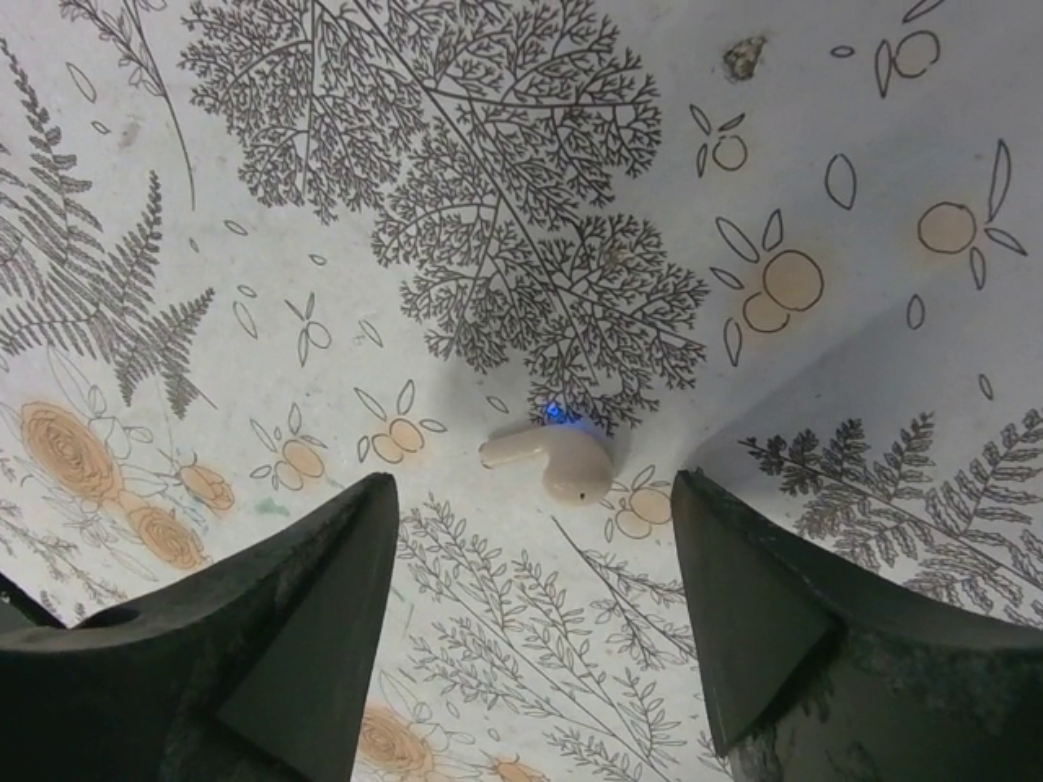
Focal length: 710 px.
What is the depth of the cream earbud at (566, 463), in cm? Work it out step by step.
Real size ~ 2.5 cm
Edge pixels: (506, 435), (610, 485)
Size in pixels = sqrt((610 - 506)**2 + (485 - 435)**2) = 115 px
Depth = focal length * real size / size in pixels = 710 * 2.5 / 115 = 15.4 cm
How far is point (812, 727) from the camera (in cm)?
7.2
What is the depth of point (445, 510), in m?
0.181
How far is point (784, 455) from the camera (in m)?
0.139
